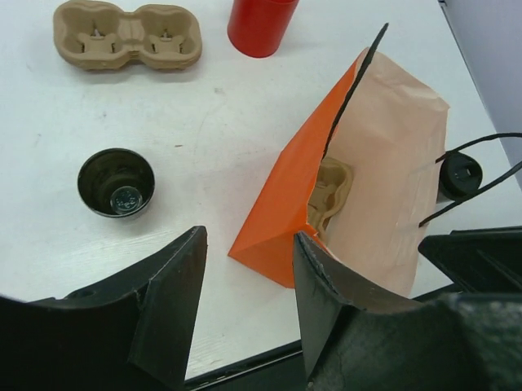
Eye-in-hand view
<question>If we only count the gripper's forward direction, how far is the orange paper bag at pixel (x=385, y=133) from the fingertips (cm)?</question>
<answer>24.3</answer>
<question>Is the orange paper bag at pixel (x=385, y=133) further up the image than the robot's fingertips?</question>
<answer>Yes.</answer>
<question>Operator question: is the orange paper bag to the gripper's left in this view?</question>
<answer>No.</answer>
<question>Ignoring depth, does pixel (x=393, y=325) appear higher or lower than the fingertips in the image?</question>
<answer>Lower.</answer>
